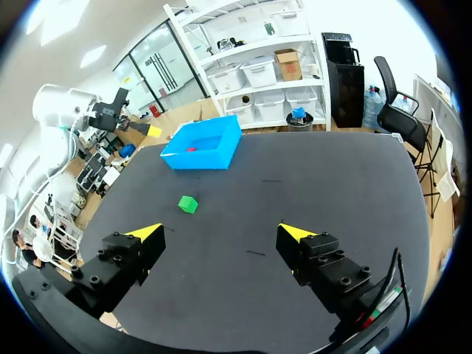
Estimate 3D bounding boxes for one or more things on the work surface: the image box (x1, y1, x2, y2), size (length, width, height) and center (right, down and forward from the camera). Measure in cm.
- green cube: [178, 195, 198, 214]; [3.4, 3.4, 2.8]; [-11.1, 6.9, 35.7] cm

